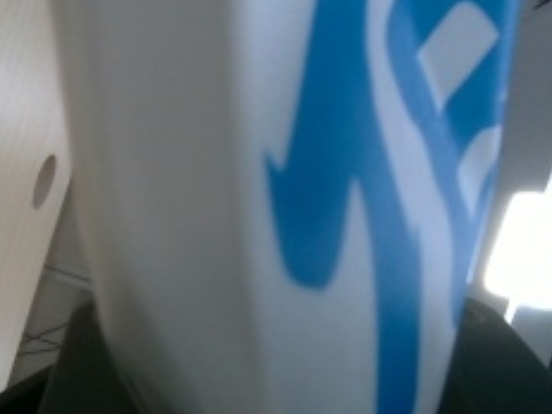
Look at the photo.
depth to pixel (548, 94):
113.0 inches
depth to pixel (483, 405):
2.7 inches
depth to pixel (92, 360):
2.8 inches
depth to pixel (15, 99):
13.7 inches
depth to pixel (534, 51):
114.2 inches
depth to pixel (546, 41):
113.8 inches
